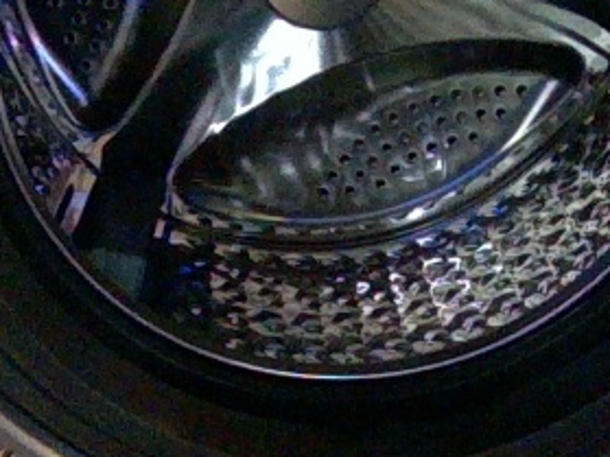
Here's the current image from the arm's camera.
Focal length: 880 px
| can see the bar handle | Nope |
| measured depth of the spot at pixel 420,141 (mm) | 753 |
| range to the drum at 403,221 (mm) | 641 |
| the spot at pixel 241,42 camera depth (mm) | 748 |
